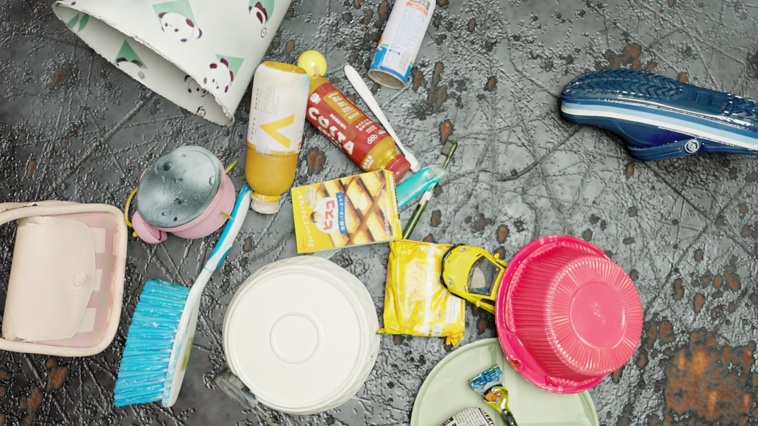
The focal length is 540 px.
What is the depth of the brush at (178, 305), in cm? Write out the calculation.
Edge pixels: (248, 185), (164, 406)
Real size across the line of sight ~ 31.0 cm
Size in pixels = sqrt((248 - 164)**2 + (406 - 185)**2) = 236 px
Depth = focal length * real size / size in pixels = 540 * 31.0 / 236 = 70.9 cm
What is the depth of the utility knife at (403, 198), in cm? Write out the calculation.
Edge pixels: (313, 255), (445, 167)
Real size across the line of sight ~ 20.9 cm
Size in pixels = sqrt((445 - 313)**2 + (255 - 167)**2) = 159 px
Depth = focal length * real size / size in pixels = 540 * 20.9 / 159 = 71.0 cm
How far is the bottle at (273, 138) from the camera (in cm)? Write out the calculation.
Edge pixels: (283, 62), (263, 214)
Real size across the line of sight ~ 19.4 cm
Size in pixels = sqrt((283 - 263)**2 + (214 - 62)**2) = 153 px
Depth = focal length * real size / size in pixels = 540 * 19.4 / 153 = 68.5 cm
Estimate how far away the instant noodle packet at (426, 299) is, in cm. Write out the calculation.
Edge pixels: (421, 241), (421, 336)
Real size across the line of sight ~ 12.0 cm
Size in pixels = 336 - 241 = 95 px
Depth = focal length * real size / size in pixels = 540 * 12.0 / 95 = 68.2 cm
